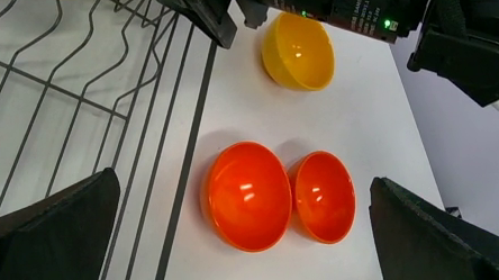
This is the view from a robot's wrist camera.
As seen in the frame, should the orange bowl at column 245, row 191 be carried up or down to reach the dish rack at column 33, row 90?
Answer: Up
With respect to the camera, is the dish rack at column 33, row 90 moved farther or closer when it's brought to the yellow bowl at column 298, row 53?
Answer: Farther
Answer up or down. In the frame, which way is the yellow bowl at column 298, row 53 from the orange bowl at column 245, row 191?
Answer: Up
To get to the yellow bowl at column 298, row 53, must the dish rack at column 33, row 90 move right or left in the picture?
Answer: Right
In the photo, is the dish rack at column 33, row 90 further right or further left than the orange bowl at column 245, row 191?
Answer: Left
